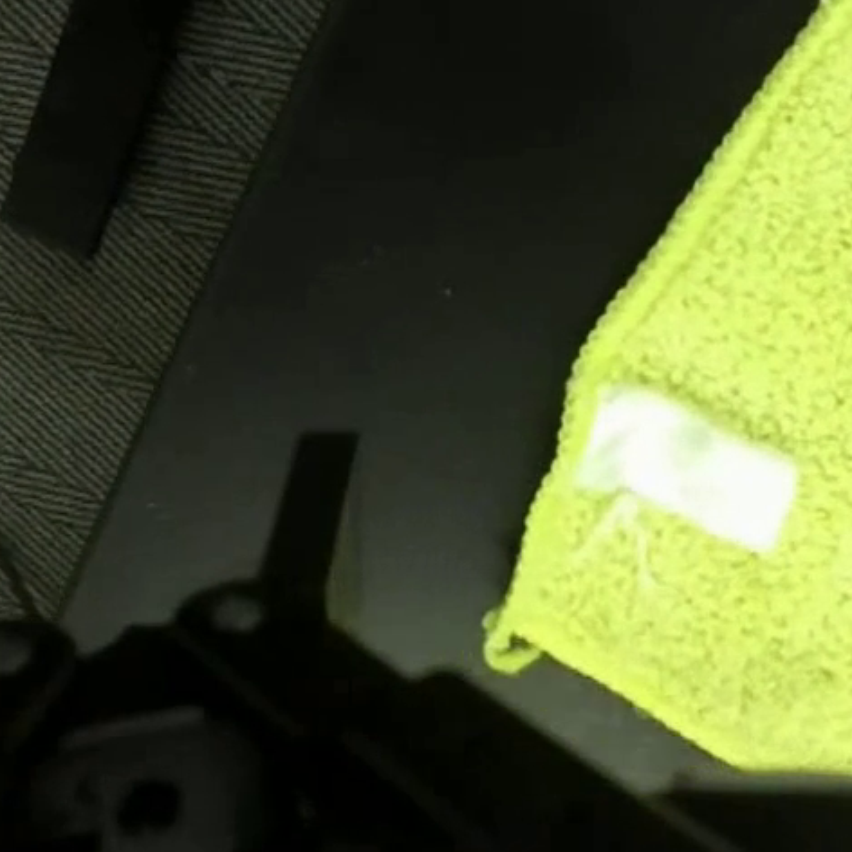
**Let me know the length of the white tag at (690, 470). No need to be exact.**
4 cm

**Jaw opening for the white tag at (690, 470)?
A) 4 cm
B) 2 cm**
B

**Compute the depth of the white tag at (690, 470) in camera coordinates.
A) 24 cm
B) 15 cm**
A

